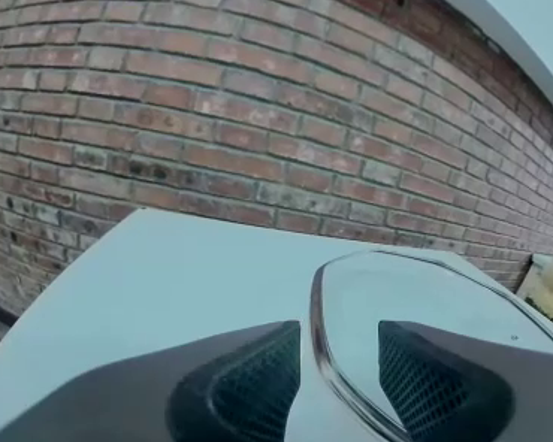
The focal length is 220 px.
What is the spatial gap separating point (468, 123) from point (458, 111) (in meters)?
0.060

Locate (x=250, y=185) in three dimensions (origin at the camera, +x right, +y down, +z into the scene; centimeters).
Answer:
(-6.2, -8.2, 53.9)

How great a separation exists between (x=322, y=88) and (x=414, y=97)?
0.253 meters

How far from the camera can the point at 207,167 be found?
0.520 meters

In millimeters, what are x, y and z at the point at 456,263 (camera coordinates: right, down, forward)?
(457, 119, 458)

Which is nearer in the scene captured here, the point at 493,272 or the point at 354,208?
the point at 354,208

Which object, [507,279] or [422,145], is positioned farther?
[507,279]

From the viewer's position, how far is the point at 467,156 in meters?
0.521

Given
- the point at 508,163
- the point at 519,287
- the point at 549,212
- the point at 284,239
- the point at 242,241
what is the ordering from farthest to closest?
the point at 519,287 > the point at 549,212 > the point at 508,163 > the point at 284,239 > the point at 242,241

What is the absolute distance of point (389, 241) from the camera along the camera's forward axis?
0.615 m

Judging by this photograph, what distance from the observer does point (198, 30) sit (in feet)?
1.342

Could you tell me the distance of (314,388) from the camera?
172 millimetres

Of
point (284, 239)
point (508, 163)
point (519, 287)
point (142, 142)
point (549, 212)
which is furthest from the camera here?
point (519, 287)

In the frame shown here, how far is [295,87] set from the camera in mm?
460

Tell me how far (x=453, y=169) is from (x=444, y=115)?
0.173 m

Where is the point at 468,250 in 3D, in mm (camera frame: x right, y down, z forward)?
(721, 123, 656)

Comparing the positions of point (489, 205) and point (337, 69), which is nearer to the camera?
point (337, 69)

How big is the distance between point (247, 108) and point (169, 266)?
0.360 meters

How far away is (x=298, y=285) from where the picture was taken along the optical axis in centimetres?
30.9

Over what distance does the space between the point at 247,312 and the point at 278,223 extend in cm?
34.4

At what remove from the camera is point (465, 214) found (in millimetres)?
597

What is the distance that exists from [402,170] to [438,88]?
261mm

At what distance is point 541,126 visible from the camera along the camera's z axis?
18.43 inches
